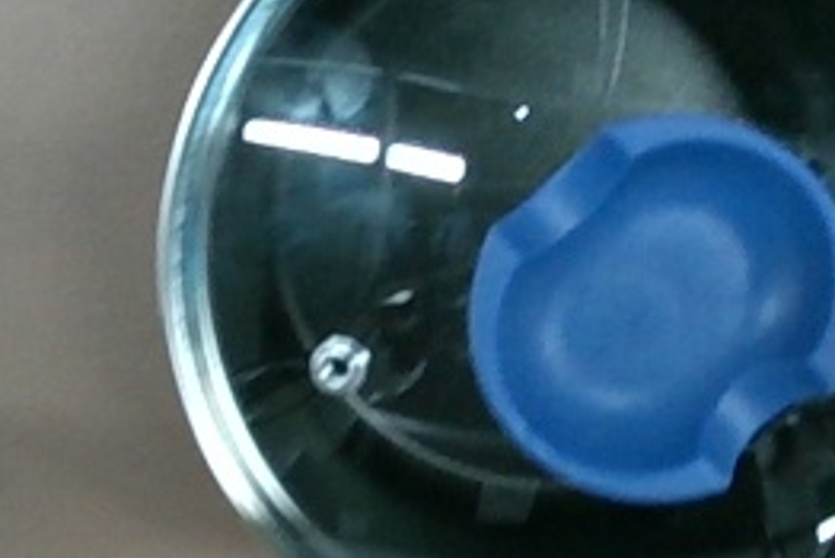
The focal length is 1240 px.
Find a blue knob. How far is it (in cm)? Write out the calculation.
Pixel: (661, 314)
Edges: (517, 442), (814, 172)
Size in the image = √((814 - 517)² + (442 - 172)²) = 401 px
Real size ≈ 6.0 cm
Distance = focal length · real size / size in the image = 1240 · 6.0 / 401 = 18.6 cm
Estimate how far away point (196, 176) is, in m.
0.233
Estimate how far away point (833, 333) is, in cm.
19.0
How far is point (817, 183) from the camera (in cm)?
18.6
